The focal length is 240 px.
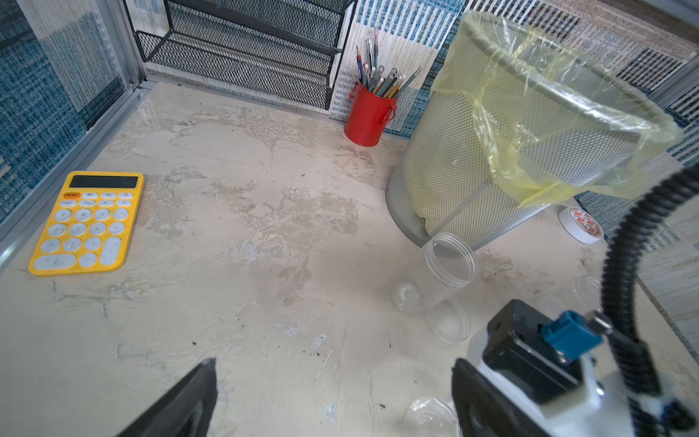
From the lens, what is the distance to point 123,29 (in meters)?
0.483

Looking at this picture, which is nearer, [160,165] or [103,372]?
[103,372]

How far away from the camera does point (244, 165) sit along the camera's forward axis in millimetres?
416

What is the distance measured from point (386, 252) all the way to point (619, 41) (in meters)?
0.638

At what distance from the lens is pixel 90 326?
0.257 metres

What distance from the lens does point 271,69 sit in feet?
1.796

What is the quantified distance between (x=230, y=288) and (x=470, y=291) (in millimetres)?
371

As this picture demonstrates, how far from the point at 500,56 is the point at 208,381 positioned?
0.329m

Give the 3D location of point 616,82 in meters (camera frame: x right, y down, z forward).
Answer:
(0.362, -0.156, 0.318)

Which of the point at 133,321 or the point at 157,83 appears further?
the point at 157,83

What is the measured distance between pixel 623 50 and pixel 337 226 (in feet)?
2.273

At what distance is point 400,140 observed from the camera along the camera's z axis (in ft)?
1.917

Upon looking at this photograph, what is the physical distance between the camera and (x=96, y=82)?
0.446 meters

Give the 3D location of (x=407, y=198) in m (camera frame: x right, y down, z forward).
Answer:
(0.129, -0.023, 0.454)

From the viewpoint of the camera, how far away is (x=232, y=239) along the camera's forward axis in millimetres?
345

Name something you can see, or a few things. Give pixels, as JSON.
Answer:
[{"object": "black corrugated conduit", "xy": [618, 272]}]

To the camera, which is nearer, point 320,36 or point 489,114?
point 489,114

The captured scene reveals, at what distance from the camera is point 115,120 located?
39.8 cm
